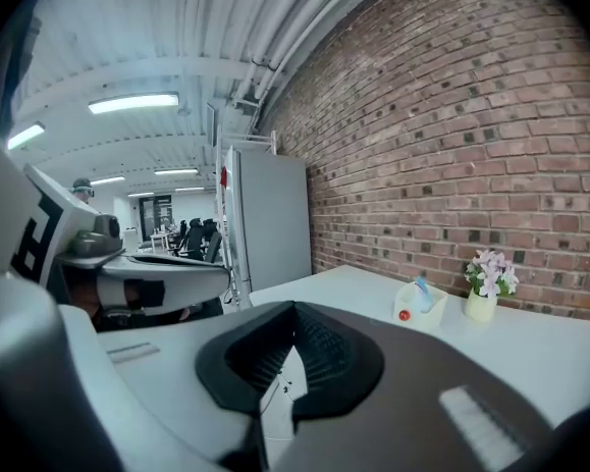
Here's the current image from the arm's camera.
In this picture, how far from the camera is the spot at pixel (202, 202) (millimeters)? approx. 3860 millimeters
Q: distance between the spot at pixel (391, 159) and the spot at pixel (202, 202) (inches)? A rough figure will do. approx. 177 inches
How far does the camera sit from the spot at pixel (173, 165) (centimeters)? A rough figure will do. approx. 340 centimeters
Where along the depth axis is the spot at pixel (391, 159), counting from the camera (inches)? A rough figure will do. approx. 23 inches
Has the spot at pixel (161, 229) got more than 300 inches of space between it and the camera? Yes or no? no
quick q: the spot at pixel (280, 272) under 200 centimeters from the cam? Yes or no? yes
